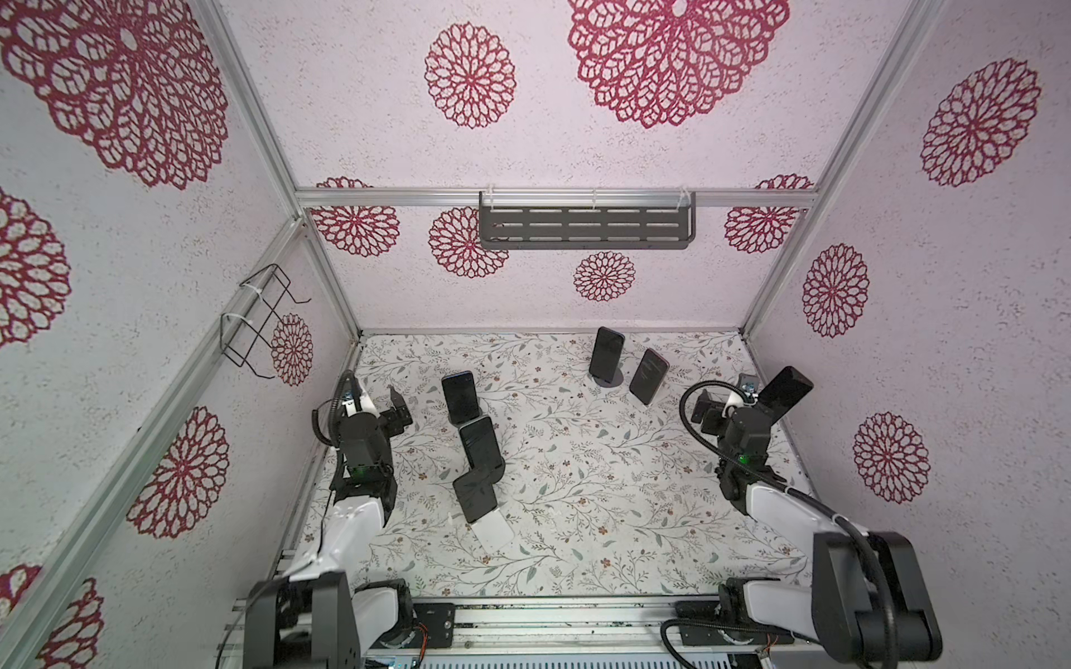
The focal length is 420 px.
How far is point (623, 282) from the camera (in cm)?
116.4
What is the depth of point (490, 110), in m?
0.827
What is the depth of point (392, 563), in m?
0.825
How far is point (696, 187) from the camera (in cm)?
94.8
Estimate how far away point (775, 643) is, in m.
0.735
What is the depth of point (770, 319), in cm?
120.2
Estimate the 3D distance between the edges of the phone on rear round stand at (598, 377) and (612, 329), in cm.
15.4
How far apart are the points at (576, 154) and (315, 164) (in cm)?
56.7
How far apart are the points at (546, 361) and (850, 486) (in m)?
0.752
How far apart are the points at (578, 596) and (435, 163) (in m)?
0.936
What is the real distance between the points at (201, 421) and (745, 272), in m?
1.272
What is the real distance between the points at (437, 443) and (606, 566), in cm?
46.8
